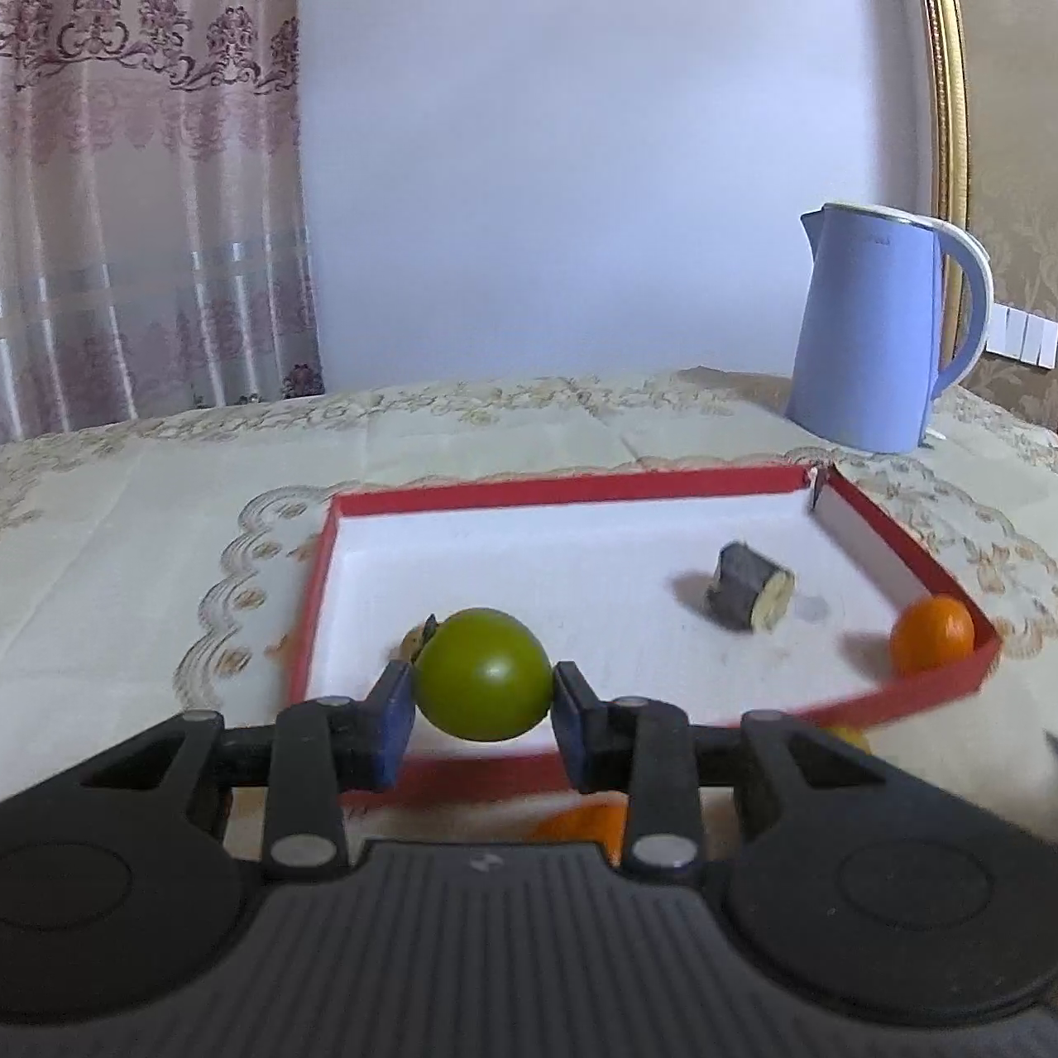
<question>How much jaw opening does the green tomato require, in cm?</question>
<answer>3.2 centimeters</answer>
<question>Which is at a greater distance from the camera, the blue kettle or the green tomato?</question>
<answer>The blue kettle</answer>
